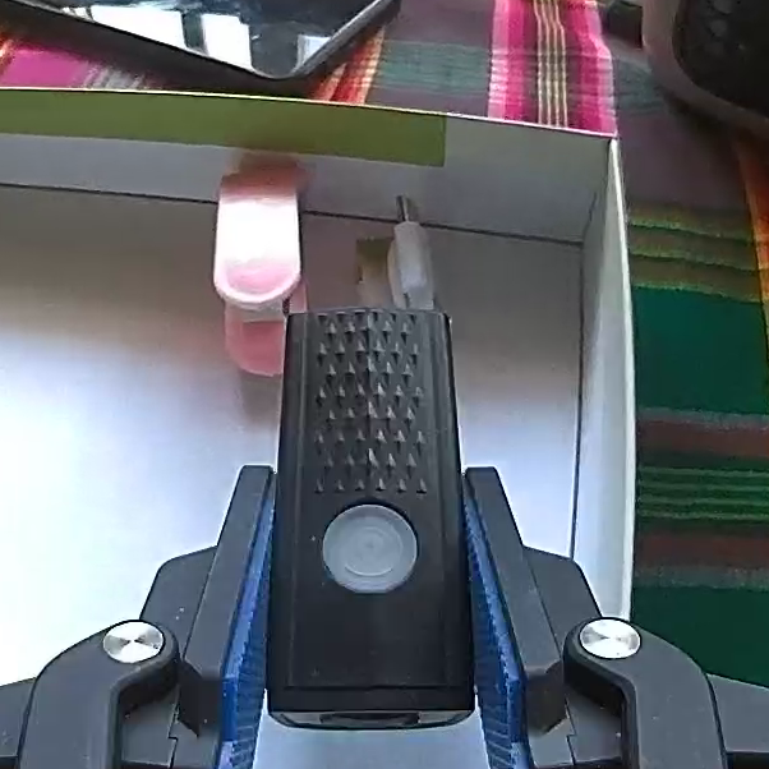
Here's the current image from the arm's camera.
Q1. Okay, the black remote versus the phone at (212, 10): which one's closer to the camera? Answer in a sentence.
A1. The black remote and the phone at (212, 10) differ in depth, and the closer of them is the black remote.

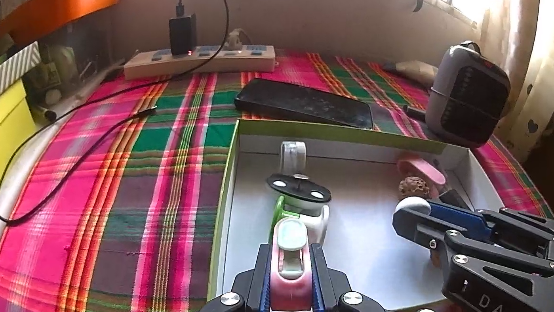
Q2. Okay, the black phone versus the pink clip at (292, 285): which one's closer to the camera? Answer in a sentence.
A2. The black phone and the pink clip at (292, 285) differ in depth, and the closer of them is the pink clip.

